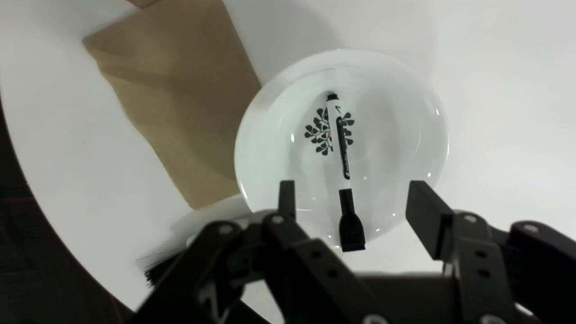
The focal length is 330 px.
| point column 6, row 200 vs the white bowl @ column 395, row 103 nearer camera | the white bowl @ column 395, row 103 |
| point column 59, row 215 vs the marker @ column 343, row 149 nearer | the marker @ column 343, row 149 |
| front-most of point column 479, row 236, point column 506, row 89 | point column 479, row 236 |
